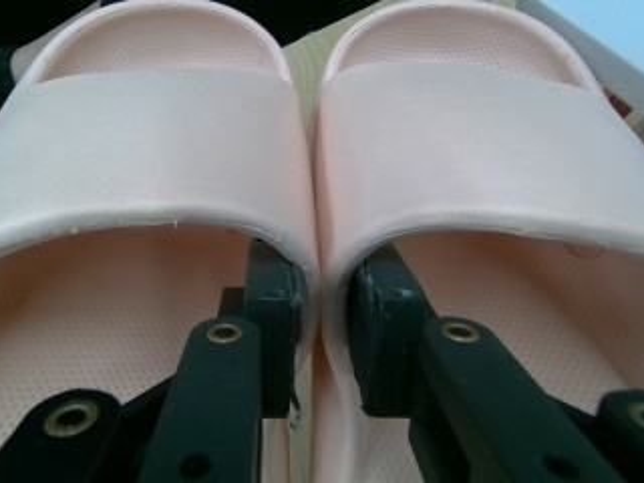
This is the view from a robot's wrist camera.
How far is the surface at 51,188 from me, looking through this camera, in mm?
84 millimeters.
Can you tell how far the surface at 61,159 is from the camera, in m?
0.089 meters.
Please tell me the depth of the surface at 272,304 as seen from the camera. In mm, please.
77 millimeters.
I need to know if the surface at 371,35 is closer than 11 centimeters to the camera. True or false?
False.
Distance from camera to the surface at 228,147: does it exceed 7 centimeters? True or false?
True.
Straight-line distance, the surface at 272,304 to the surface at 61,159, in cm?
5.7 centimeters.
